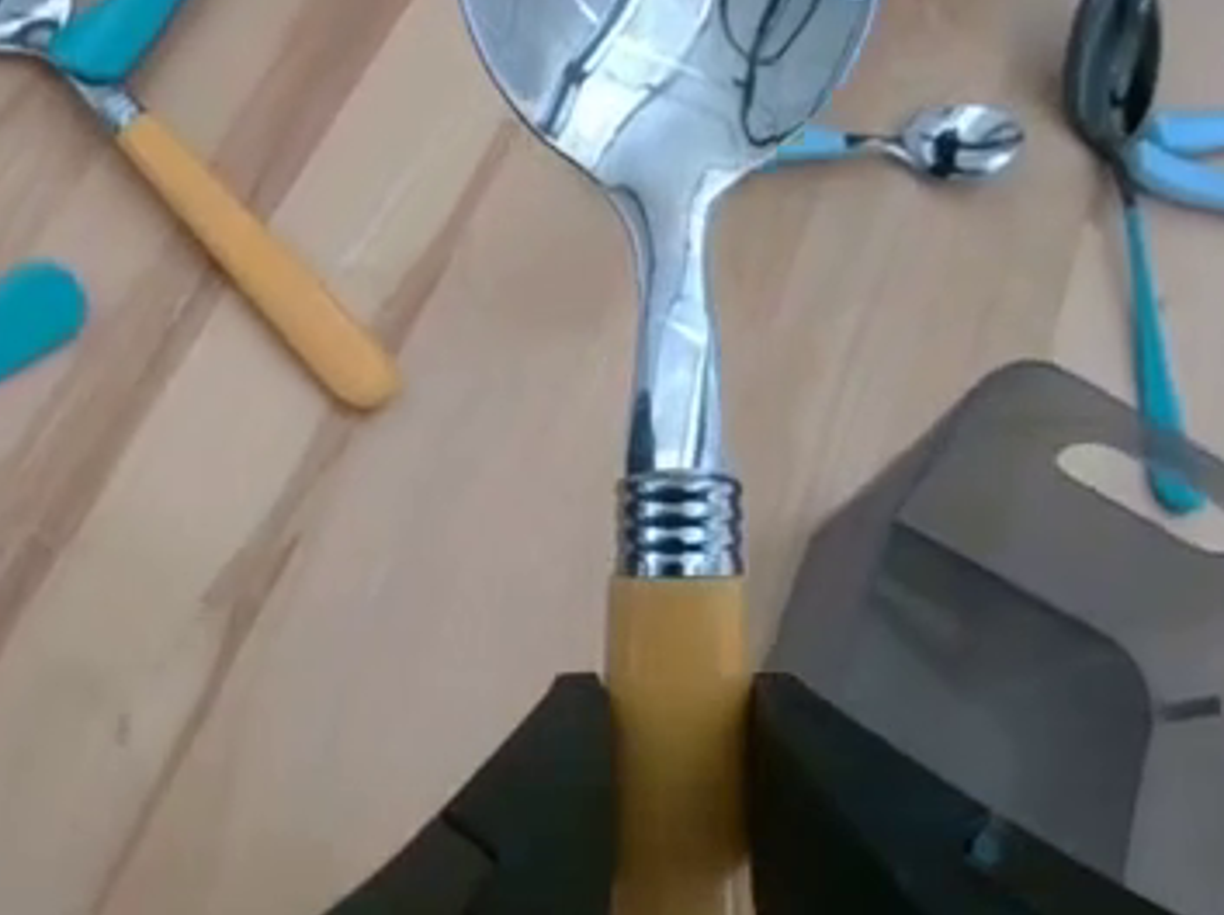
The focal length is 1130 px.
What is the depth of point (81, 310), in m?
0.281
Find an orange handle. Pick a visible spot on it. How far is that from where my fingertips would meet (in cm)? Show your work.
Where the fingertips would meet: pixel (672, 718), depth ≈ 10.9 cm
Orange handle: pixel (351, 362), depth ≈ 29.3 cm
Ahead = object depth − fingertip depth = 29.3 − 10.9 = 18.4 cm
Right of the fingertips ≈ -6.5 cm
Down from the fingertips ≈ -6.1 cm
Straight-line distance = √(ahead² + right² + down²) = √(18.4² + (-6.5)² + (-6.1)²) = 20.4 cm
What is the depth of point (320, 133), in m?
0.317
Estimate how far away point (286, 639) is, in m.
0.274
